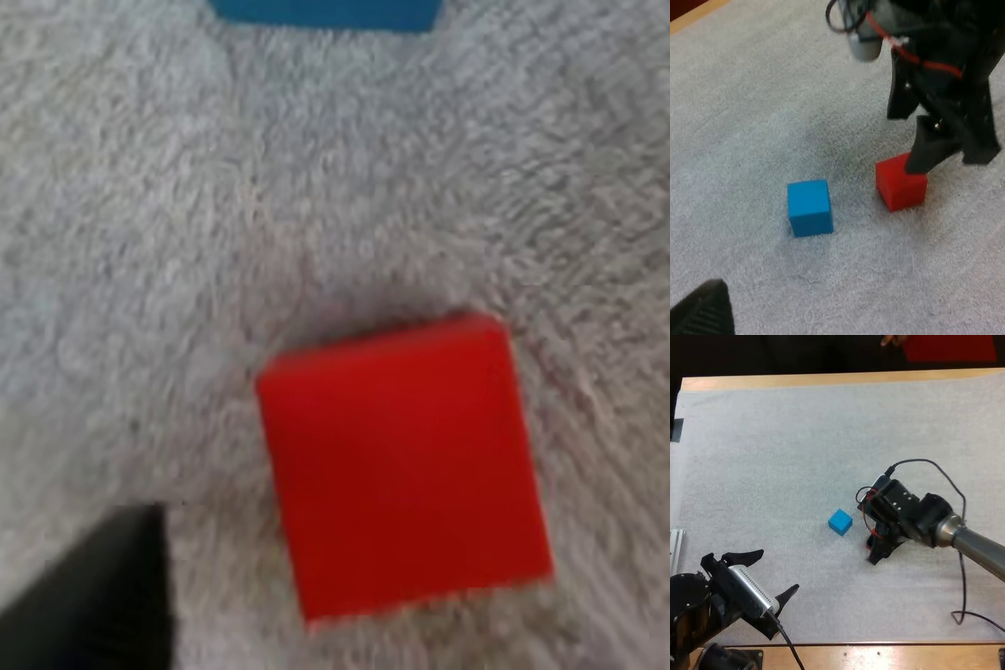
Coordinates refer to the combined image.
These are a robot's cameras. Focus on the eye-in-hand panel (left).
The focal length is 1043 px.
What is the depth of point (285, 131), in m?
0.198
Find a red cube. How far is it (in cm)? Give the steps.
Position in the image: (400, 466)
Opposite edges: (277, 493), (528, 442)
Apparent size = sqrt((528 - 277)**2 + (493 - 442)**2) = 256 px
Actual size ~ 3.9 cm
Depth = focal length * actual size / apparent size = 1043 * 3.9 / 256 = 15.9 cm
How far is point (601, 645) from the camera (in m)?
0.203
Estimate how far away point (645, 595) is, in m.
0.203
